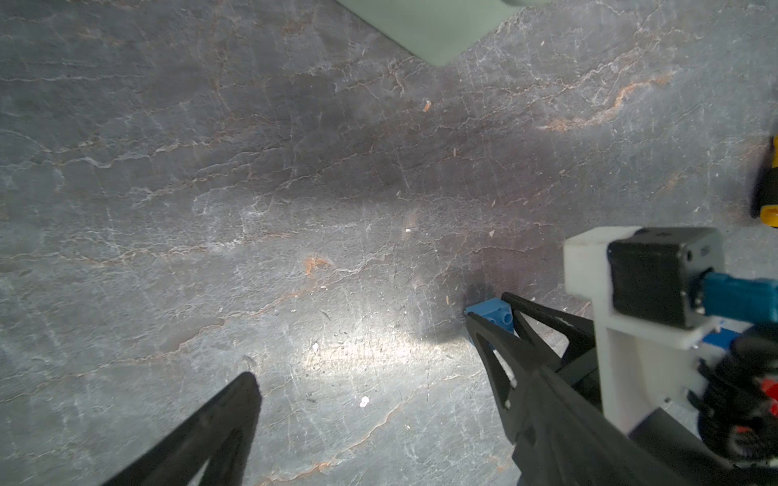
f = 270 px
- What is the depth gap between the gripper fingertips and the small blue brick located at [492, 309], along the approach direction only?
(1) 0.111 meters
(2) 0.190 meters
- (1)
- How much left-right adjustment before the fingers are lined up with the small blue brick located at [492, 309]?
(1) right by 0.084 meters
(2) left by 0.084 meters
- (1)
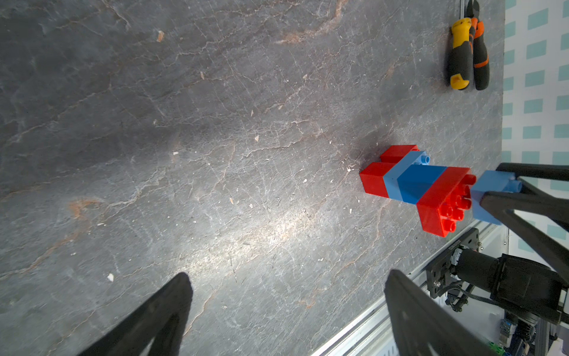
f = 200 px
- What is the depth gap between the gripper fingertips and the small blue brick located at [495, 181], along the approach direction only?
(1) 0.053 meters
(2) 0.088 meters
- (2)
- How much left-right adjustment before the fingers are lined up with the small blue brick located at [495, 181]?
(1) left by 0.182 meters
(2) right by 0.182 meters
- (2)
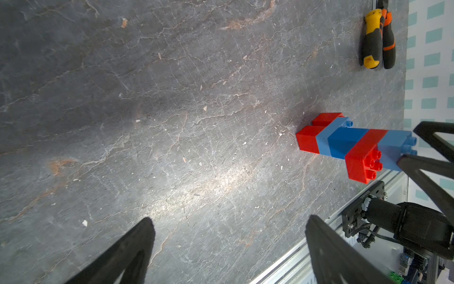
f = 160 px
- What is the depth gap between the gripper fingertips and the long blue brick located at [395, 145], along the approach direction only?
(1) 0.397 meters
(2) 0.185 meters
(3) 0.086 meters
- (3)
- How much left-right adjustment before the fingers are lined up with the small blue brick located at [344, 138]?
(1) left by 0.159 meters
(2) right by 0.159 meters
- (2)
